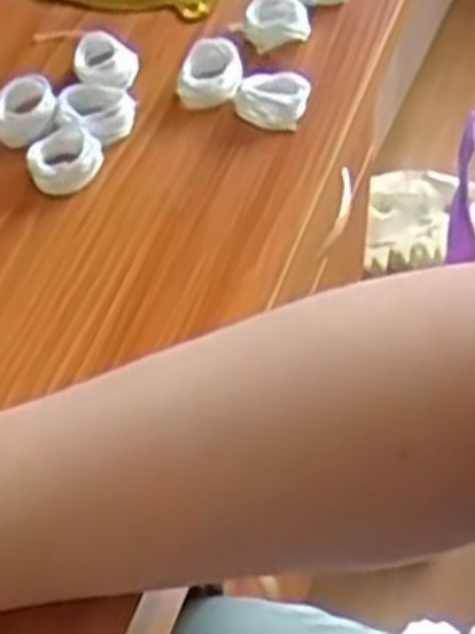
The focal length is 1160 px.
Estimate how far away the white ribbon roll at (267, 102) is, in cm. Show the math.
Endpoints: (232, 102), (308, 102)
Real size: about 3.2 cm
Apparent size = 308 - 232 = 76 px
Distance = focal length * real size / apparent size = 1160 * 3.2 / 76 = 48.8 cm
